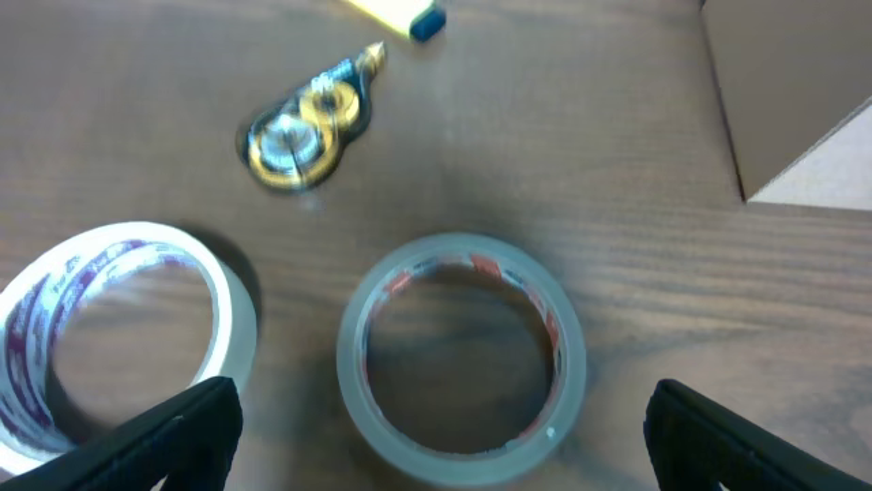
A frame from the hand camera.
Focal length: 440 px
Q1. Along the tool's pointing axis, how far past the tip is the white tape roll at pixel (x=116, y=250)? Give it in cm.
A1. 8.9 centimeters in the pointing direction.

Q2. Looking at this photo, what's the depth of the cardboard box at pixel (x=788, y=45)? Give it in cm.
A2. Somewhere near 18.2 centimeters.

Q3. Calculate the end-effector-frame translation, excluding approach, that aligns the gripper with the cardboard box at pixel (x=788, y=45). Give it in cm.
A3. That's 14.5 centimeters right and 6.7 centimeters up.

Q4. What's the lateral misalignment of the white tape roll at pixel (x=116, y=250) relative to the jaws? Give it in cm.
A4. About 13.2 centimeters left, I think.

